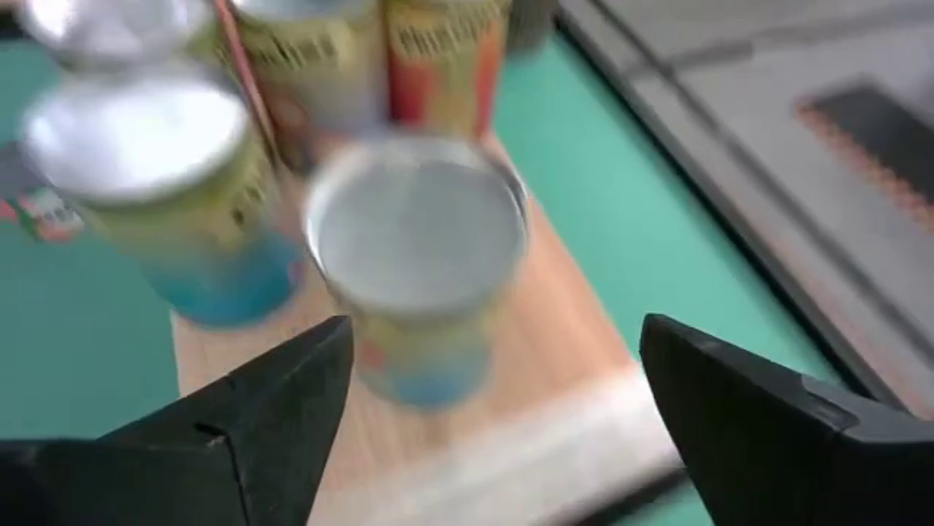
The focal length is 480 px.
Prompt: Would the silver-topped can at column 143, row 146 mostly fit inside a crop of the image's right half?
1. no
2. yes
Response: 1.

Prompt: Which of the orange can at column 445, row 34 or the silver-topped can at column 143, row 146 leaves more empty space between itself and the bottom of the image?
1. the silver-topped can
2. the orange can
Response: 2.

Prompt: Suppose the orange can at column 445, row 34 was accidentally set down in the silver-topped can at column 143, row 146's spot. To return it, should it go right or left in this view?
1. left
2. right
Response: 2.

